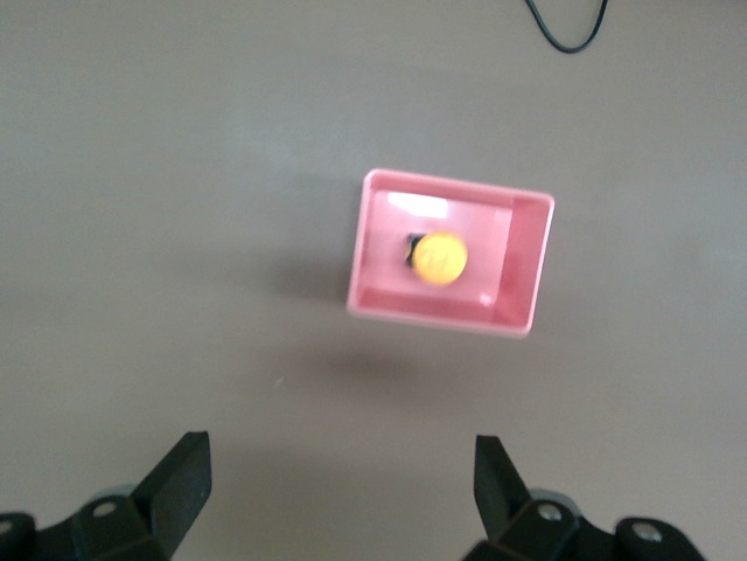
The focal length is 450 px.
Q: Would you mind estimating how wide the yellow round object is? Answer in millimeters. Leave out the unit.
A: 39
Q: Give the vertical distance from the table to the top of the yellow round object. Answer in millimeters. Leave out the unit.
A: 88
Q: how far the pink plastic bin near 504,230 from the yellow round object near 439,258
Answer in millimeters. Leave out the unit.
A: 119
